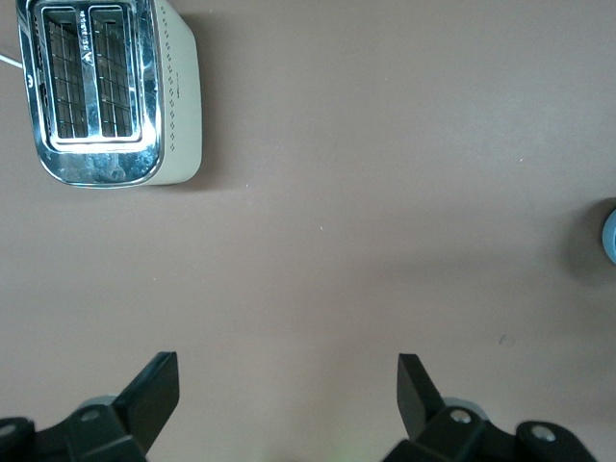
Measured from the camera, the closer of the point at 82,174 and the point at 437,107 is the point at 82,174.
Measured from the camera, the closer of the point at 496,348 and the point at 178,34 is the point at 178,34.
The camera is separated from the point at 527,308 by 634 mm.
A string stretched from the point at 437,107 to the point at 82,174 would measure 508 mm.
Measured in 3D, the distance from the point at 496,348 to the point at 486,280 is 126 mm.
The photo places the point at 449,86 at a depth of 580 mm.
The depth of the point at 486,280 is 627 mm.
